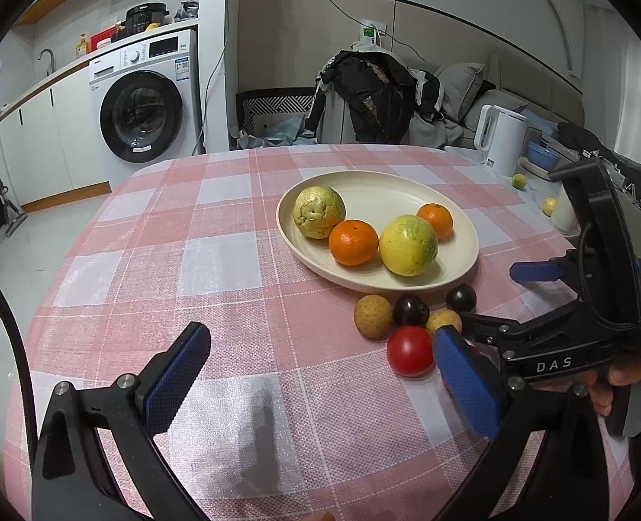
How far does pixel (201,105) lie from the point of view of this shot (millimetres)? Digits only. 1189
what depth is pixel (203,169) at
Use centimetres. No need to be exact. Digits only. 45
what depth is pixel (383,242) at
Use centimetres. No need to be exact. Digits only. 25
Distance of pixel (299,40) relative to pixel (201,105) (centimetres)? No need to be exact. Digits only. 97
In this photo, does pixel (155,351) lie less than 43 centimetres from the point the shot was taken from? yes
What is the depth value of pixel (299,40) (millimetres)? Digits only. 1482
